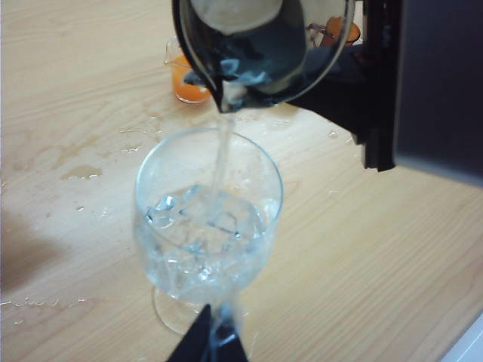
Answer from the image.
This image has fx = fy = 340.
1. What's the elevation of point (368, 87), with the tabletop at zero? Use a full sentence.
Relative to the tabletop, the height of point (368, 87) is 234 mm.
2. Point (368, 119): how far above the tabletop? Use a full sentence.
Point (368, 119) is 220 mm above the tabletop.
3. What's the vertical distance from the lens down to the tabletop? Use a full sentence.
The camera is 329 mm above the tabletop.
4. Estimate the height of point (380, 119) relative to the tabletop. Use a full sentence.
Point (380, 119) is 221 mm above the tabletop.
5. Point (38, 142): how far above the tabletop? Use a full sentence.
Point (38, 142) is 0 mm above the tabletop.
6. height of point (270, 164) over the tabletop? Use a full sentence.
Measured up from the tabletop, point (270, 164) is at 0 mm.
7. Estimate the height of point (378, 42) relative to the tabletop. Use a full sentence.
Point (378, 42) is 249 mm above the tabletop.
